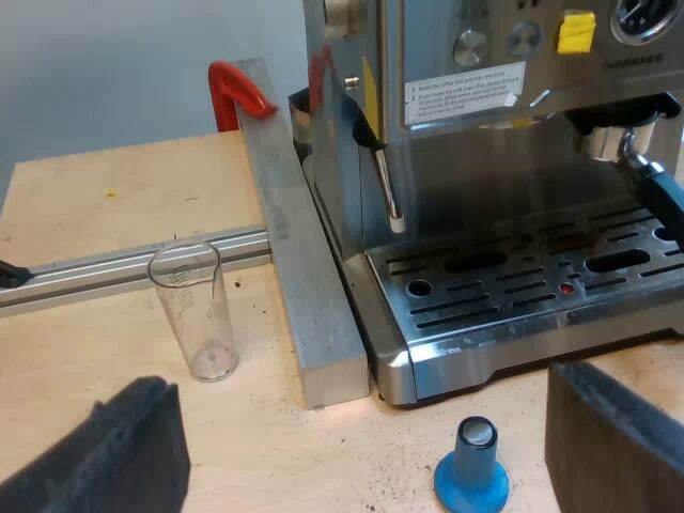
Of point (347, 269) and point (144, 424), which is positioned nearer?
point (144, 424)

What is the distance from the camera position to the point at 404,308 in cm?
50.3

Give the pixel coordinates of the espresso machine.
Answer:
(481, 128)

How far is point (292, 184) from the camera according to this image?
64.7 cm

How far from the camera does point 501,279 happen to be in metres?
0.524

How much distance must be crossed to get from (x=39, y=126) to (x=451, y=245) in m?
0.972

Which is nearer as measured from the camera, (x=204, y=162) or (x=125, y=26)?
(x=204, y=162)

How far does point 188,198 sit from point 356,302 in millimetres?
294

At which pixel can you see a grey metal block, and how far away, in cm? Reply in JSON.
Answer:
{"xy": [299, 267], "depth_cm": 55.3}

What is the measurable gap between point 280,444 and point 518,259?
0.799 ft

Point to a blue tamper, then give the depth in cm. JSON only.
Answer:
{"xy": [472, 470], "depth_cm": 41.1}

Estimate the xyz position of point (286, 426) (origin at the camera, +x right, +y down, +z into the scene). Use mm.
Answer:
(-48, 117, 494)

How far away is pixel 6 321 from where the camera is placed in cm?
59.2

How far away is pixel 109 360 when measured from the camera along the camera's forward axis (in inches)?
21.71

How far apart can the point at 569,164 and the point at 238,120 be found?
1.274 feet

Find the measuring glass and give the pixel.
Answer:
[196,310]

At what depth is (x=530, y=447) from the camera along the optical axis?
0.471 meters

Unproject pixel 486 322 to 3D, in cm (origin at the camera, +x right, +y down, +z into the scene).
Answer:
(10.3, 3.7, 48.9)

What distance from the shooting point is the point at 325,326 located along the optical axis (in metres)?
0.501

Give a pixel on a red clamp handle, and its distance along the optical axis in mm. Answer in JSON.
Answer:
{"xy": [237, 88], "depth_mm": 758}

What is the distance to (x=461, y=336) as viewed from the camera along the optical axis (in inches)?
18.89

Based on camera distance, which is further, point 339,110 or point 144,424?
point 339,110

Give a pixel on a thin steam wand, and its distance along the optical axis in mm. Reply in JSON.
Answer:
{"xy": [385, 187], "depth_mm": 516}
